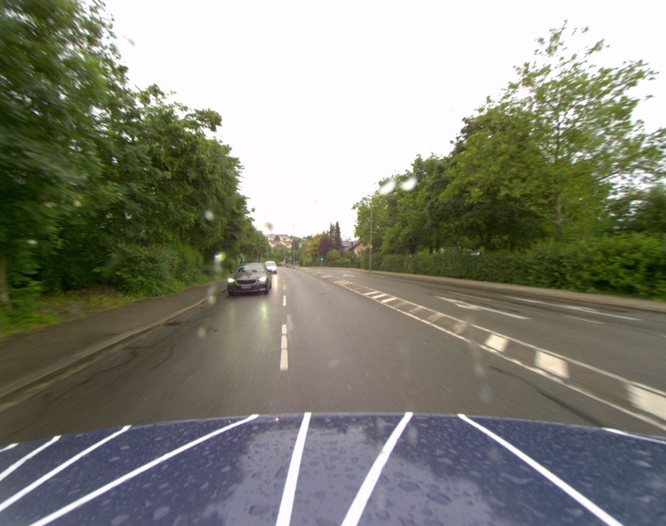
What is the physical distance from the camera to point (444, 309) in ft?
33.3

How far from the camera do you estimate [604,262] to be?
12.9 meters

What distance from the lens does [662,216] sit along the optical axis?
12.6 meters

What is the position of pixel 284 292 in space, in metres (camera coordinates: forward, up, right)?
(15.09, -1.51, -2.54)

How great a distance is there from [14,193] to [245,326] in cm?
547

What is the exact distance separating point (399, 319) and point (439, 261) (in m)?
19.3

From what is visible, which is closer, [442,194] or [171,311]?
[171,311]

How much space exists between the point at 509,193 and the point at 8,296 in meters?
19.3

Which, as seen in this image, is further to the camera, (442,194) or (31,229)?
(442,194)

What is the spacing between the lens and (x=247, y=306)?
35.6 ft

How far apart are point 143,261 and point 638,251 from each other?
18.9 meters

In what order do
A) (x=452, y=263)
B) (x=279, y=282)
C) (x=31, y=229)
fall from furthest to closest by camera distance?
(x=452, y=263) > (x=279, y=282) > (x=31, y=229)

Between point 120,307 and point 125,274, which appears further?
point 125,274

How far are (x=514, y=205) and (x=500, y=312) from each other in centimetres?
1037

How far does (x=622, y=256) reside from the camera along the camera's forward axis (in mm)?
12660

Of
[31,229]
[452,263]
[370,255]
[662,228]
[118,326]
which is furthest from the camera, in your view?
[370,255]

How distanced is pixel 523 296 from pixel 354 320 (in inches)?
395

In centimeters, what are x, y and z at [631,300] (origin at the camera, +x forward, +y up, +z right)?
(1221, -141, 1103)

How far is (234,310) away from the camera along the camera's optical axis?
10018 mm

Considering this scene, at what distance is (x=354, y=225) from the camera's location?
47.8 metres

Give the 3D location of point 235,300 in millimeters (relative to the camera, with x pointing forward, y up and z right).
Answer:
(12653, -1632, -4289)

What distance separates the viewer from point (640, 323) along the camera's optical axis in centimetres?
856

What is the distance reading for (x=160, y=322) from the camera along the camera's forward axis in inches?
317
